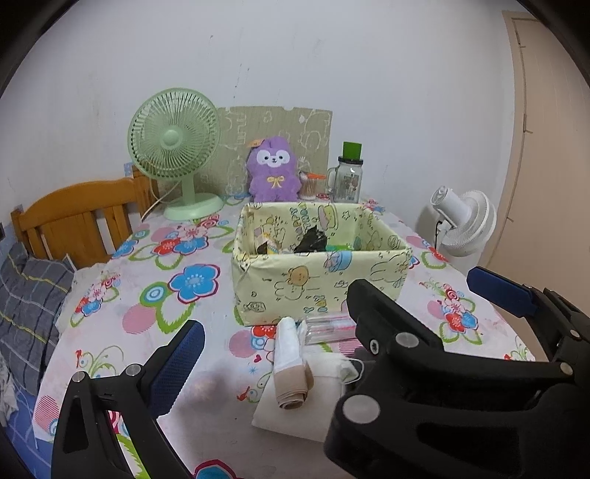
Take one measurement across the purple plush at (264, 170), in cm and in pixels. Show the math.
Real size ≈ 13.2 cm
Opposite edges: (247, 172), (296, 168)
Apparent size = sqrt((296 - 247)^2 + (172 - 168)^2) = 49 px
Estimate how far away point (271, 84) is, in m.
0.518
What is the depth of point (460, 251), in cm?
67.8
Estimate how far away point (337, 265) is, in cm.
21.8
